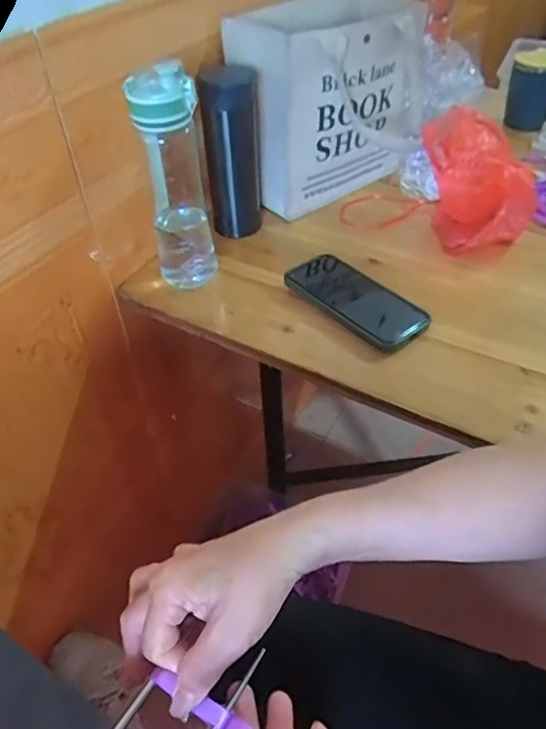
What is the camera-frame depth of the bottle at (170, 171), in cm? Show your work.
Edges: (155, 63), (202, 286)
Physical span across the line of sight ≈ 24.9 cm
Span in pixels = √((202 − 155)² + (286 − 63)²) = 228 px
Focal length ≈ 560 px
Depth = focal length × physical span / span in pixels = 560 × 24.9 / 228 = 61.2 cm
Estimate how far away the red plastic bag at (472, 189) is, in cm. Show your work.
Edges: (463, 106), (463, 253)
Physical span across the line of sight ≈ 17.9 cm
Span in pixels = 253 − 106 = 147 px
Depth = focal length × physical span / span in pixels = 560 × 17.9 / 147 = 68.2 cm
